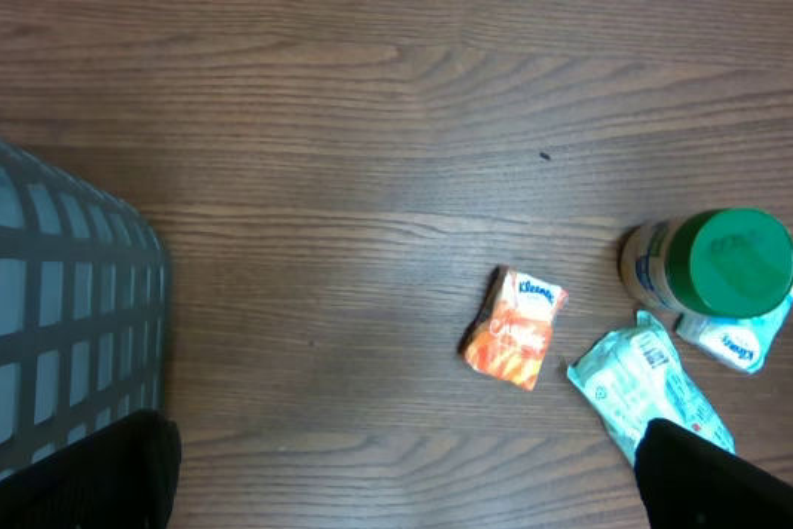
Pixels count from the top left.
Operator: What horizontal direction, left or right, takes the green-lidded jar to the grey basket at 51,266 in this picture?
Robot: Left
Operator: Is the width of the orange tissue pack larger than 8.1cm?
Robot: No
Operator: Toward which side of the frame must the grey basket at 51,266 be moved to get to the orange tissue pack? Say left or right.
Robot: Right
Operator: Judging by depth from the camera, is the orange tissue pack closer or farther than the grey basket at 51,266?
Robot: Farther
